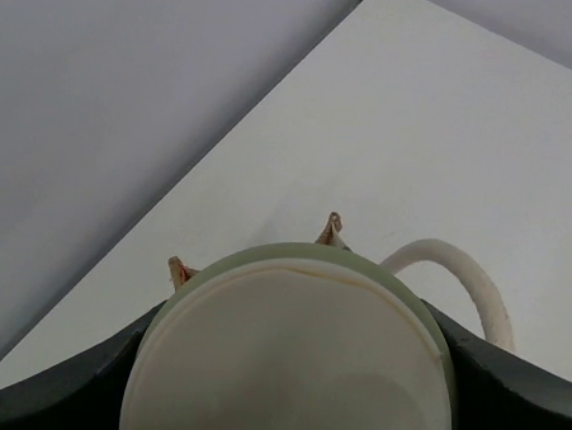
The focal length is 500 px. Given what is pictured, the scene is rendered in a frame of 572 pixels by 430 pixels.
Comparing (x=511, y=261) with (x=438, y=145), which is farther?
(x=438, y=145)

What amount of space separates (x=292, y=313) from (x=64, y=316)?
432 millimetres

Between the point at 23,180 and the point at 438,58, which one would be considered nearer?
the point at 23,180

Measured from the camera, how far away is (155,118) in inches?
18.77

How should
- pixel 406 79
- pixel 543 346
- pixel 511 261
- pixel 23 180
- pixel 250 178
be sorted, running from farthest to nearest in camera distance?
pixel 406 79 > pixel 250 178 > pixel 511 261 > pixel 543 346 > pixel 23 180

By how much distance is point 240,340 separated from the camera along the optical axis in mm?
82

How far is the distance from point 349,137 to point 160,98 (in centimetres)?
20.6

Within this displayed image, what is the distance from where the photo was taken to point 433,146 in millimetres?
547

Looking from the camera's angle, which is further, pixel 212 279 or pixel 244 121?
pixel 244 121

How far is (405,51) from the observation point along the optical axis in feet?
2.028

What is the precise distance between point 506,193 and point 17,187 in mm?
457

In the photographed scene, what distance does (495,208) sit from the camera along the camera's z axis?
0.508m

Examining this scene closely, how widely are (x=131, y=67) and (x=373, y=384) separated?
0.392 meters

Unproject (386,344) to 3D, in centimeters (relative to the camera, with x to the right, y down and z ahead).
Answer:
(1.7, 2.2, 8.1)

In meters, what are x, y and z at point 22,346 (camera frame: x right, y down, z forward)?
(-0.236, 0.118, 0.440)

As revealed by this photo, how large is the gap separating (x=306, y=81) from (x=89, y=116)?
27.4cm

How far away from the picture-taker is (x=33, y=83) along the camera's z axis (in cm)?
34.3

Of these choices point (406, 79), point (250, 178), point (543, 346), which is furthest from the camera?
point (406, 79)

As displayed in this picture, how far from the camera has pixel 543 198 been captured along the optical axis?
51.4 centimetres

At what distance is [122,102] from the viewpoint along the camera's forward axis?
42.7cm

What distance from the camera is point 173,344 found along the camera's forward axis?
8.4 cm

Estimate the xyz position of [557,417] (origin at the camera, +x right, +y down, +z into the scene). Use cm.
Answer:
(3.4, 2.5, 5.9)

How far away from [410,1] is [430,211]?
0.315m
